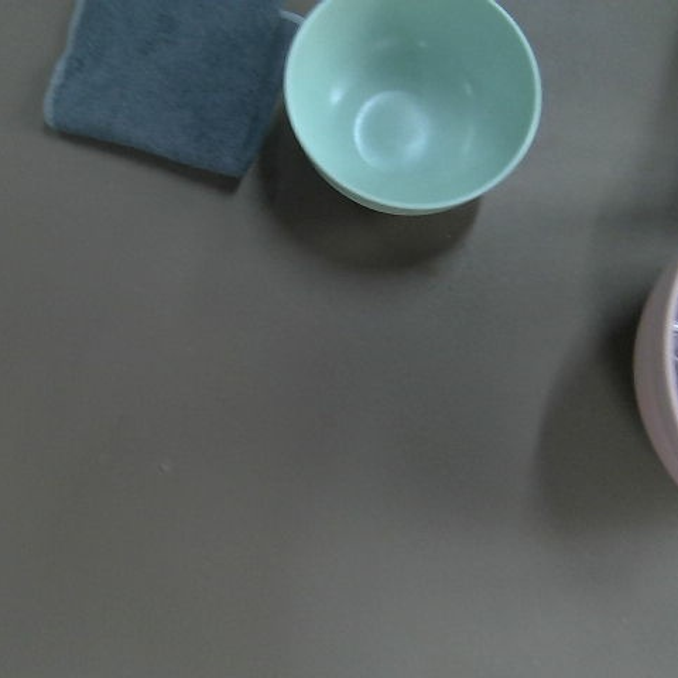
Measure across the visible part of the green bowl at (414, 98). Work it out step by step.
Actual size ≈ 13.0 cm
Edge pixels: (287, 107), (540, 107)
Size in the image = 540 − 287 = 253 px
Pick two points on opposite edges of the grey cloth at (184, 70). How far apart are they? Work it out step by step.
Actual size ≈ 12.9 cm
Edge pixels: (68, 39), (277, 95)
Size in the image = √((277 − 68)² + (95 − 39)²) = 216 px
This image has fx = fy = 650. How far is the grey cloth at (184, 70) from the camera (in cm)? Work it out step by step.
Depth = focal length × actual size ÷ size in the image = 650 × 12.9 ÷ 216 = 38.8 cm
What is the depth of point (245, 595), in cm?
35.2
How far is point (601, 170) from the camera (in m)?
0.394
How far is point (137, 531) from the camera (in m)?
0.356
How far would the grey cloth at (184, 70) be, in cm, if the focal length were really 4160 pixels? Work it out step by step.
Depth = focal length × actual size ÷ size in the image = 4160 × 12.9 ÷ 216 = 248.4 cm
